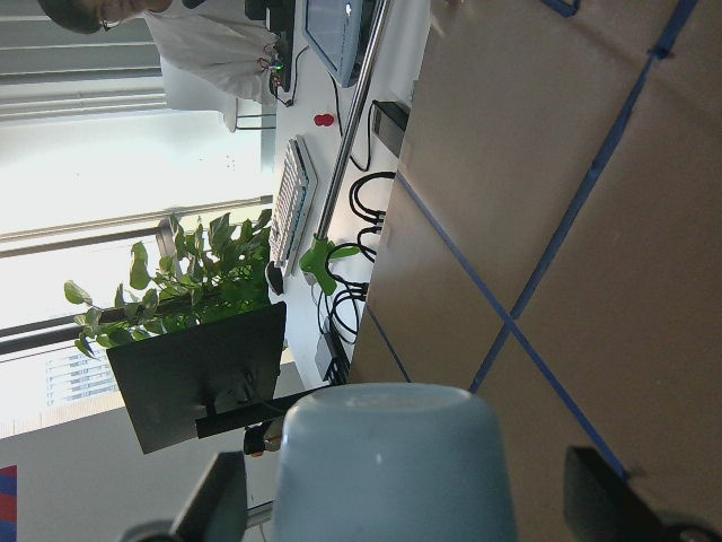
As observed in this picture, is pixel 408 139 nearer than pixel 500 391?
No

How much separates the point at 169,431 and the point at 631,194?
1.09 m

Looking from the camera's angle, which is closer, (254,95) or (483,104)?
(483,104)

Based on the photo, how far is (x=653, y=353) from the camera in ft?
1.15

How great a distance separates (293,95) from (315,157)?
16.1 centimetres

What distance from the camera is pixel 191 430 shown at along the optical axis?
1.19 metres

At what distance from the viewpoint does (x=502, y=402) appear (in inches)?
20.45

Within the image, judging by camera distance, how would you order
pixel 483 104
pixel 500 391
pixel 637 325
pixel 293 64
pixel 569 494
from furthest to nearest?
pixel 293 64 → pixel 500 391 → pixel 483 104 → pixel 637 325 → pixel 569 494

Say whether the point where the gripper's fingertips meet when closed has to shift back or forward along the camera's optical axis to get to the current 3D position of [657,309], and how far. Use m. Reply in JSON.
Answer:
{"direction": "forward", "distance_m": 0.181}

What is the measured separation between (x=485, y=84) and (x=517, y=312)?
0.20m

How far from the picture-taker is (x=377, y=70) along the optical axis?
2.508 feet

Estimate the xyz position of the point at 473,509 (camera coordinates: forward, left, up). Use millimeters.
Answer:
(118, -25, -54)

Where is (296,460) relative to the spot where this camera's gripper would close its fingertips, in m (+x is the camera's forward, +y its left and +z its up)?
(-0.035, 0.028, 0.013)

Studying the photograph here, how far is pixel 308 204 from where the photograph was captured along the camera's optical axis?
114.8 cm

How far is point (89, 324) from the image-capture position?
2.71 metres

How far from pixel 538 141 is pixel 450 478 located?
1.137 feet

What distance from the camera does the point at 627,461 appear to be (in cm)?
38.8

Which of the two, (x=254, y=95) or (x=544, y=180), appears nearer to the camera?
(x=544, y=180)

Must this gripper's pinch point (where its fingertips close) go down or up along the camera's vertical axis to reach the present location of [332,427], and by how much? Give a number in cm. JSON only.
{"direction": "up", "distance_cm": 2.1}

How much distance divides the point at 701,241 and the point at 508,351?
219 millimetres

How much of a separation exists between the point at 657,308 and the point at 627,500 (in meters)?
0.26

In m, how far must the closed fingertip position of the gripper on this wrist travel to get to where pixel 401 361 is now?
0.57

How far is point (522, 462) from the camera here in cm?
50.8

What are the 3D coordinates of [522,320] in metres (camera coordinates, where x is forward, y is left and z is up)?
(0.467, -0.142, -0.044)

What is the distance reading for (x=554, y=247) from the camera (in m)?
0.42

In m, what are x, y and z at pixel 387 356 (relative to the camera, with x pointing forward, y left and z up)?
(0.757, -0.035, -0.123)

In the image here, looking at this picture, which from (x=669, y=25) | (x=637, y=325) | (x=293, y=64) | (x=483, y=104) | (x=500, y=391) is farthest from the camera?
(x=293, y=64)
